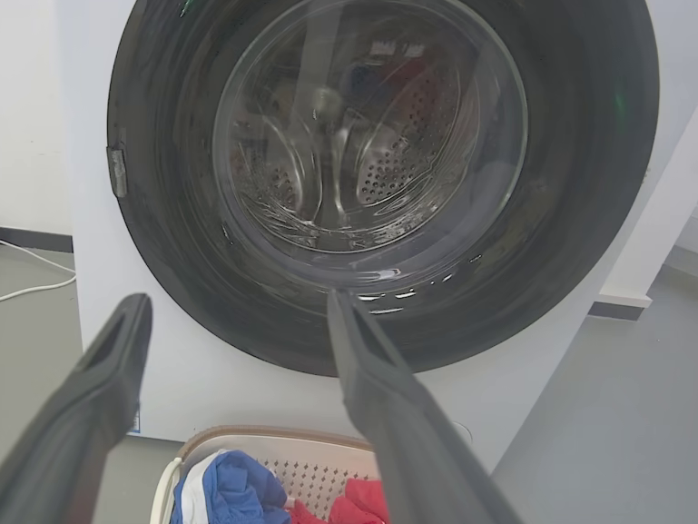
Q1. Need the farther of the spot at column 303, row 50 and the spot at column 692, row 324 from the camera.
A1. spot at column 692, row 324

Q2. How far back from the lens is the spot at column 361, row 253 (centimeters)? Number only.
A2. 55.9

Q3. Who's closer to the camera, the spot at column 651, row 144 or the spot at column 632, row 483?
A3. spot at column 651, row 144

Q4. I want to know how far the spot at column 649, row 367 is from the camera. Measure in centimeters. Number only.
A4. 118.3

Q5. From the camera, how far is the spot at column 591, row 335 (centimeters)? Number only.
A5. 126.3

Q6. Can you estimate how far the spot at column 632, row 483 is from the spot at column 361, row 253 (centimeters)? Number only.
A6. 66.2

